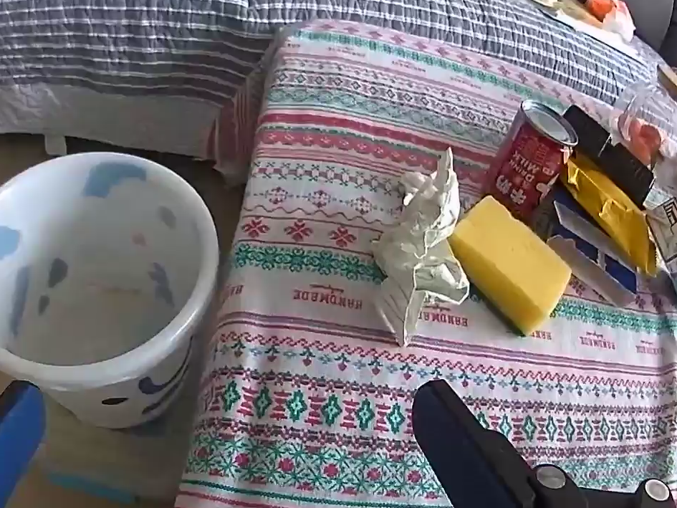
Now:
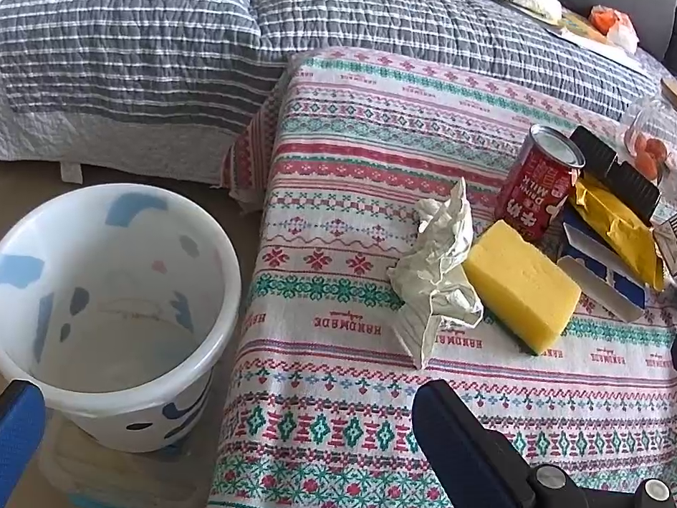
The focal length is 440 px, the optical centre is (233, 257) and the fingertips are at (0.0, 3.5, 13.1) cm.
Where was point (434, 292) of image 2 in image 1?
[418, 266]
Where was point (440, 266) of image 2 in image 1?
[424, 239]
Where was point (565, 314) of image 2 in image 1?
[554, 295]
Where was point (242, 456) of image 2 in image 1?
[215, 433]
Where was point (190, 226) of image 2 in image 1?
[169, 196]
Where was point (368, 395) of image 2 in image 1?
[348, 372]
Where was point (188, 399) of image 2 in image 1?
[165, 373]
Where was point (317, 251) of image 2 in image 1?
[297, 221]
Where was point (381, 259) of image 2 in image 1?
[364, 231]
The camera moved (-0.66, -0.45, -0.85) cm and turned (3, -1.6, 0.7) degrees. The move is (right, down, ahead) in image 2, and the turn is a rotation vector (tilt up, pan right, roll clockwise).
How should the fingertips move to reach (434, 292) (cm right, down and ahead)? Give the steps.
In image 1: (418, 266)
Lens distortion: too large to triangulate
Depth by eye ≈ 22.2 cm
Right of the camera ≈ 11.0 cm
Down from the camera ≈ 1.9 cm
Offset = (right, down, depth) − fingertips = (11.0, 1.9, 22.2) − (0.0, 3.5, 13.1) = (11.0, -1.6, 9.1) cm
Between the fingers? no
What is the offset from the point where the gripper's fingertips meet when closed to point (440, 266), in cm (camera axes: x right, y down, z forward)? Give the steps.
In image 1: (424, 239)
Lens distortion: too large to triangulate
Depth by eye ≈ 22.2 cm
Right of the camera ≈ 11.3 cm
Down from the camera ≈ 0.5 cm
Offset = (right, down, depth) − fingertips = (11.3, 0.5, 22.2) − (0.0, 3.5, 13.1) = (11.3, -3.0, 9.1) cm
Between the fingers? no
